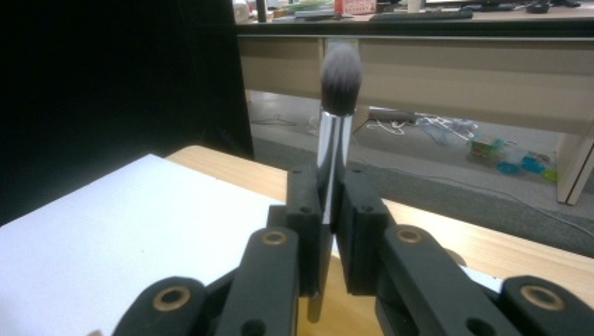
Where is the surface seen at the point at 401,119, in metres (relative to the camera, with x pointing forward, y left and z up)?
(2.123, -0.731, 0.336)

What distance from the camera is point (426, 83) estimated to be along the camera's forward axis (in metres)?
1.340

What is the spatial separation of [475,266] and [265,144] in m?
1.639

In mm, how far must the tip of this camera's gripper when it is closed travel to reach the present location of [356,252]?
38

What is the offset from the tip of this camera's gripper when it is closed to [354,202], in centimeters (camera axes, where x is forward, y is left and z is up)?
(-3.4, -0.6, -0.2)

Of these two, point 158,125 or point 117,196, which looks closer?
point 117,196

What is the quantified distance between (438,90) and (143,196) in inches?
50.38

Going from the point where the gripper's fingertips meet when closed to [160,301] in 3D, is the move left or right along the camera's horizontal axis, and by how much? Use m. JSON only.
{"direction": "left", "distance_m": 0.033}

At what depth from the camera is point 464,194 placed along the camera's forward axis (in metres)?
1.428

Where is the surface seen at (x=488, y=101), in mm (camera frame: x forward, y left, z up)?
(1265, -801, 278)

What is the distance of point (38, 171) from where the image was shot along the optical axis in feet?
2.829

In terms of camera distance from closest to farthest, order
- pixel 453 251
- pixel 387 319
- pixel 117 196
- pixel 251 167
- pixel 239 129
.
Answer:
pixel 387 319
pixel 453 251
pixel 117 196
pixel 251 167
pixel 239 129

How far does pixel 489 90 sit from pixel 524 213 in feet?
1.806

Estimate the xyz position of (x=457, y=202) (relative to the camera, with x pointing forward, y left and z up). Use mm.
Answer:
(1389, -737, -158)

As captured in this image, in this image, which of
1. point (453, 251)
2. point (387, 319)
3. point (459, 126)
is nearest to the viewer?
point (387, 319)

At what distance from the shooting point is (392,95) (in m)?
1.435

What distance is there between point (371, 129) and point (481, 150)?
65.2 cm

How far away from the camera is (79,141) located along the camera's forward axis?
935 mm

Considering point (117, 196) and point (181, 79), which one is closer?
point (117, 196)

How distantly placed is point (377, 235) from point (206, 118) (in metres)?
1.348

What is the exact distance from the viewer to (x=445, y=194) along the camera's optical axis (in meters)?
1.437

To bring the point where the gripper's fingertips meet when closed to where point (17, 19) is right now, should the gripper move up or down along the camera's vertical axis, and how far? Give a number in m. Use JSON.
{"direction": "up", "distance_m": 0.379}

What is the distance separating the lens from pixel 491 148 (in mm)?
1652

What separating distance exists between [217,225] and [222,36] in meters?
1.063

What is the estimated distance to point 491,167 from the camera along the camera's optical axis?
159.6cm

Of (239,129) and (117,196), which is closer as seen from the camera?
(117,196)

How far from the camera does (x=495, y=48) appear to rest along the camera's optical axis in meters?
1.160
